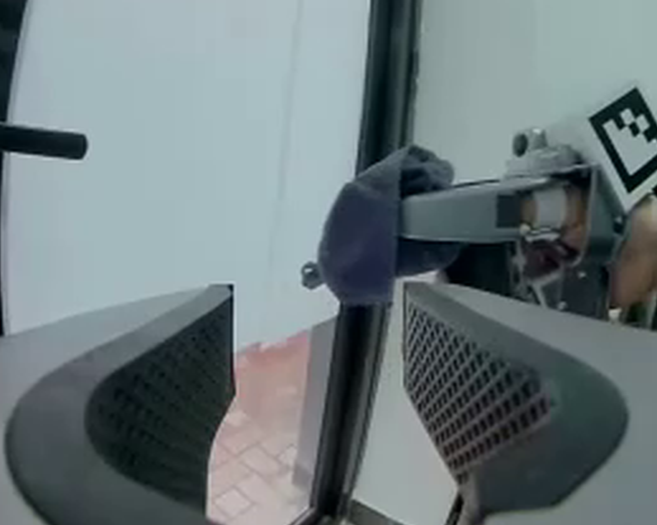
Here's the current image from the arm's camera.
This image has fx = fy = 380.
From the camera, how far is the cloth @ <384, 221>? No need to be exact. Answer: 21 centimetres
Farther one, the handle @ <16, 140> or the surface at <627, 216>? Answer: the handle @ <16, 140>
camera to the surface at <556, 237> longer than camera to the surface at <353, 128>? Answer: no
